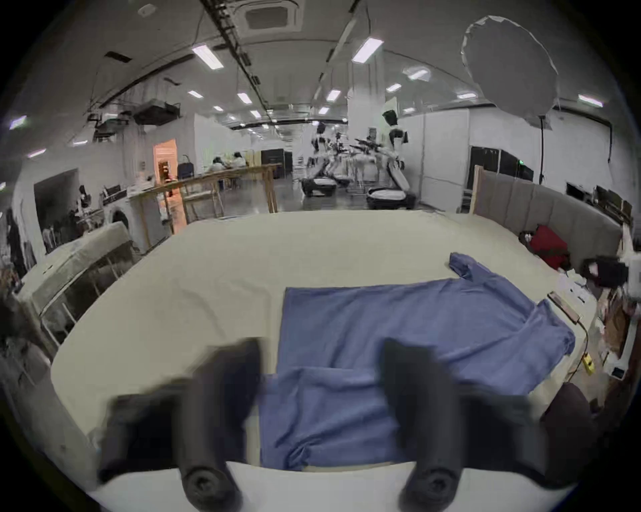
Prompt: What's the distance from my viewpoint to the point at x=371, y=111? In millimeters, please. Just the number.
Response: 4489

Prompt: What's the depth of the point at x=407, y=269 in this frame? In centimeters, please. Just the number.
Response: 50.8

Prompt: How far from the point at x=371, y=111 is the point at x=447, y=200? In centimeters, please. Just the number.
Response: 405.1

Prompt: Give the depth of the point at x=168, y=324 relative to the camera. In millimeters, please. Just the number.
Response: 320

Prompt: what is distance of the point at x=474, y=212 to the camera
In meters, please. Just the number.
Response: 1.054

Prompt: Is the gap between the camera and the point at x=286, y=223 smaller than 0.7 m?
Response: No

